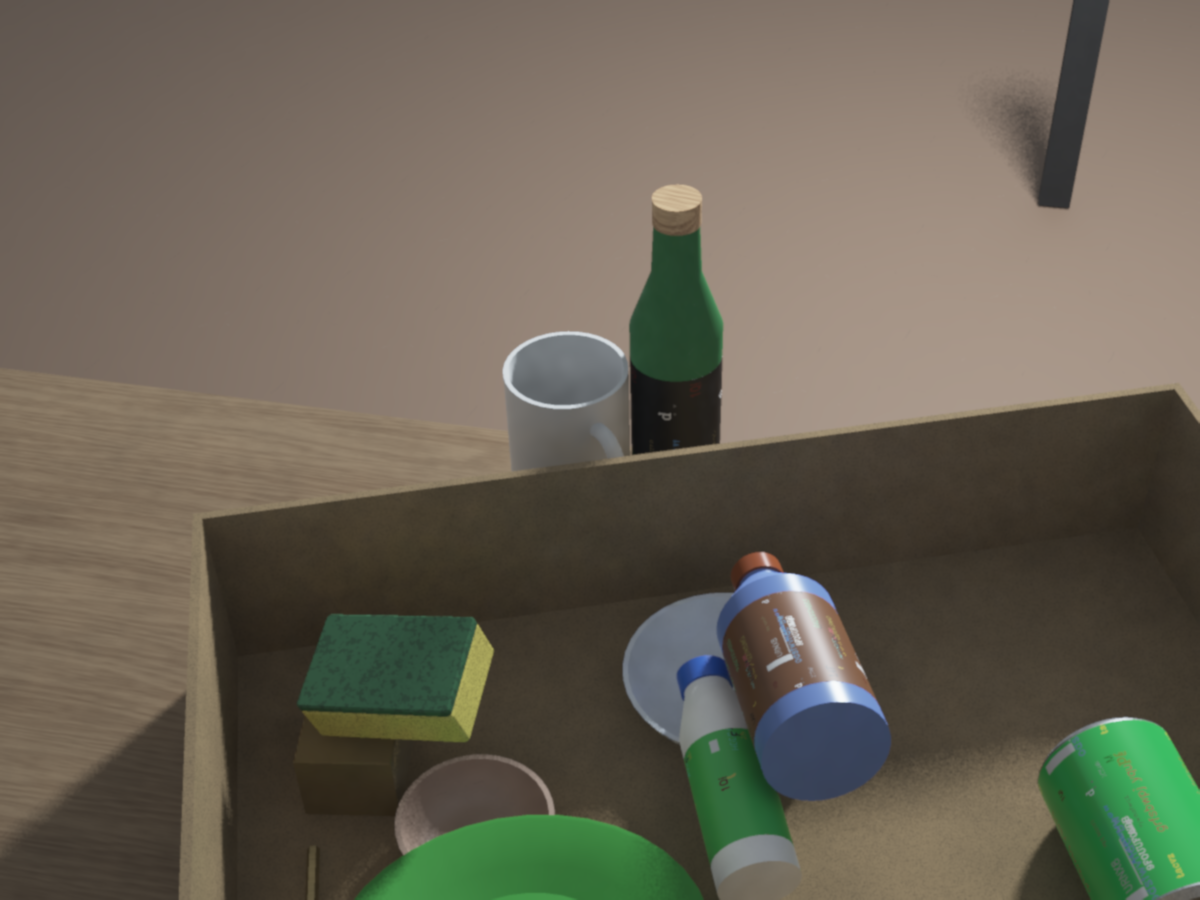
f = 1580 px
<question>The sponge at <397, 677> or the mug at <564, 383>, farther from camera?</question>
<answer>The mug</answer>
<question>Let me know the depth of the bottle at <799, 683>. (Unit: cm) A rough figure will do.</question>
<answer>79cm</answer>
<question>What is the distance between the camera and point <1134, 669>? (Unit: cm) A rough figure will do.</question>
<answer>95cm</answer>
<question>For this image, determine the depth of point <1188, 541>. (Unit: cm) A rough figure will do.</question>
<answer>98cm</answer>
<question>How far is point <125, 622> from where the picture was taken? (Unit: cm) A rough figure will do.</question>
<answer>101cm</answer>
<question>Quick one: depth of point <706, 889>? (Unit: cm) A rough figure will do.</question>
<answer>85cm</answer>
<question>From where the camera sits, does point <498, 463> lie nearer than point <441, 48>?</question>
<answer>Yes</answer>
